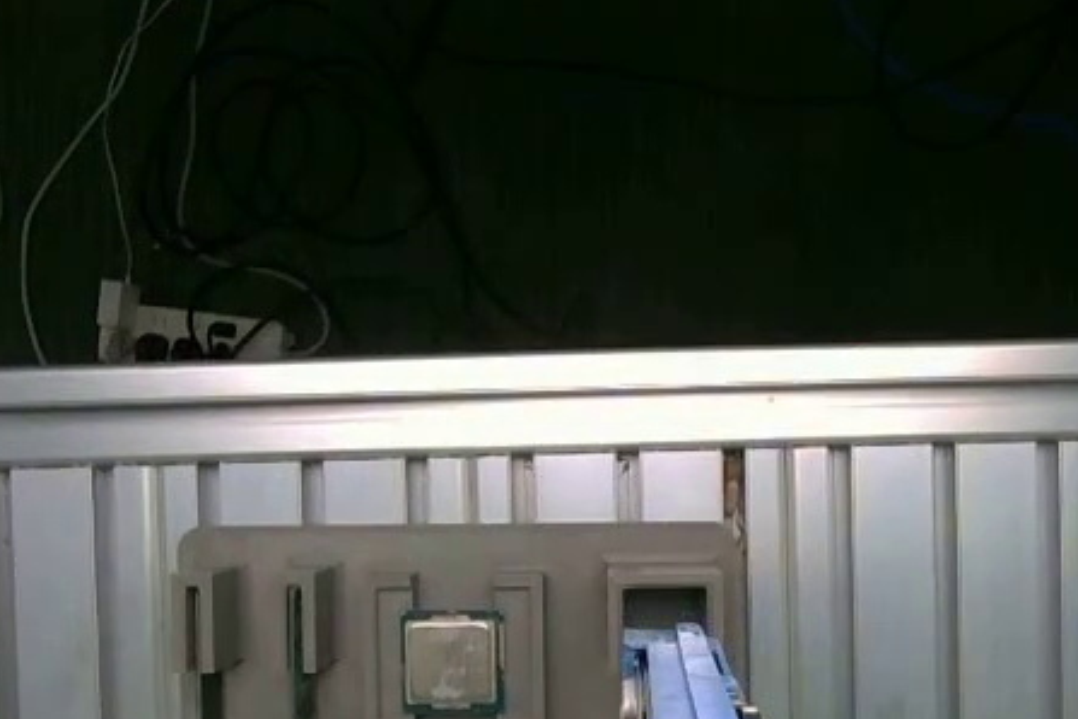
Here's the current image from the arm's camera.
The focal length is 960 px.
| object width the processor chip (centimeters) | 3.5 |
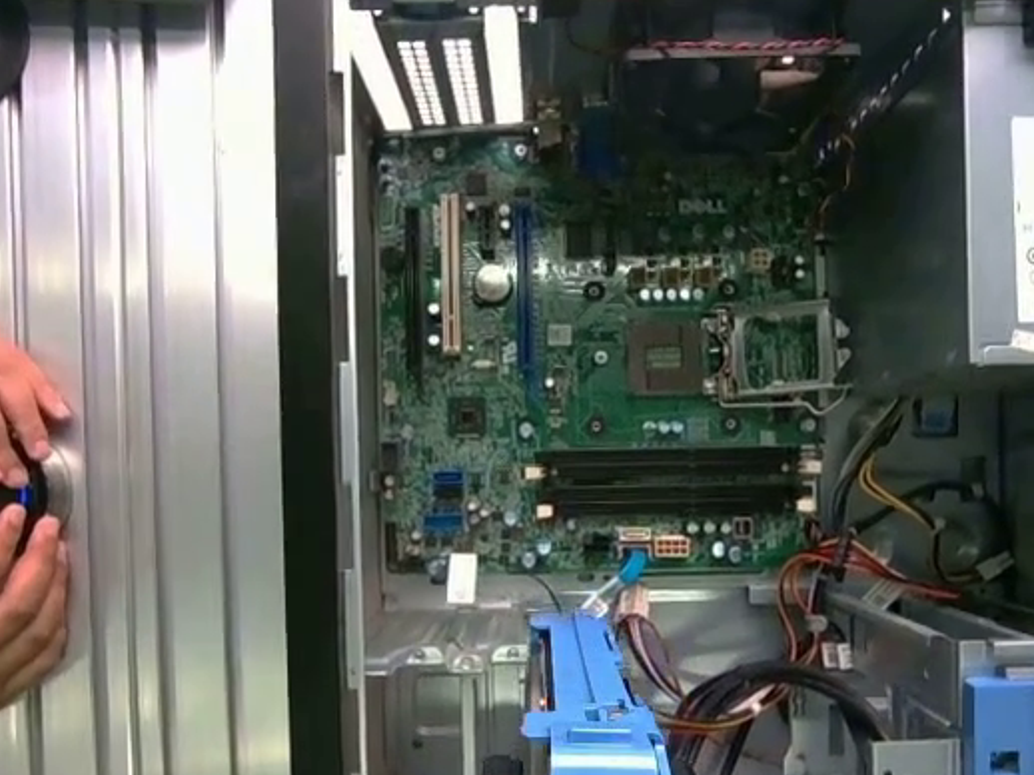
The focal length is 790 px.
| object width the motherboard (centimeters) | 24.6 |
